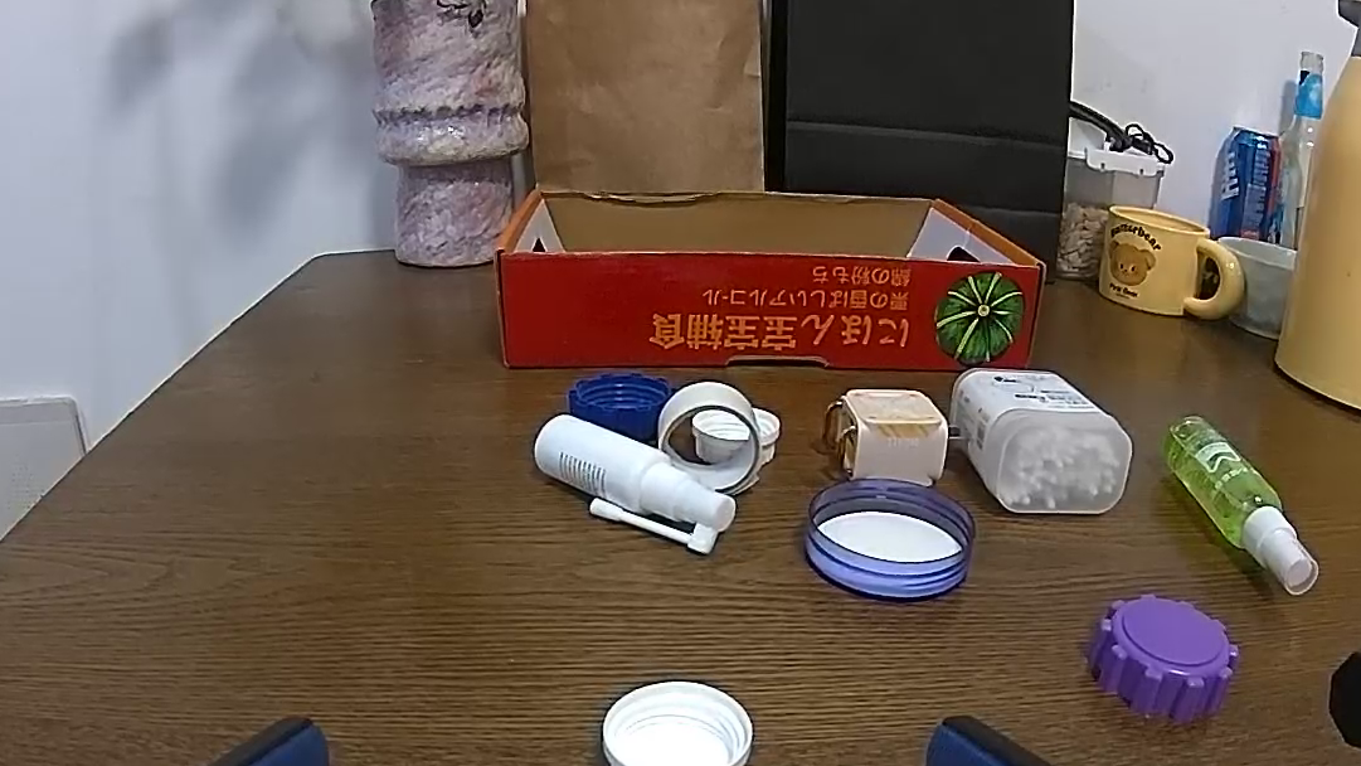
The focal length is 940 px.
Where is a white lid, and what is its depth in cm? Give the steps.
Location: (680, 741)
Endpoints: (604, 747), (751, 747)
Apparent span = 751 - 604 = 147 px
Actual span ≈ 4.0 cm
Distance from the camera = focal length × actual span / apparent span = 940 × 4.0 / 147 = 25.6 cm
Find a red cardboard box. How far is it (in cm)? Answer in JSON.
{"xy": [700, 280], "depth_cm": 52.6}
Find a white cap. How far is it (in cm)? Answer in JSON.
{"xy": [1267, 536], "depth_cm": 33.2}
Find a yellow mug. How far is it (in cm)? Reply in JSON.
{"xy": [1155, 257], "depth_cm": 68.2}
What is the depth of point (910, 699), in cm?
28.9
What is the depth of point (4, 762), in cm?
25.2
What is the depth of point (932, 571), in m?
0.33
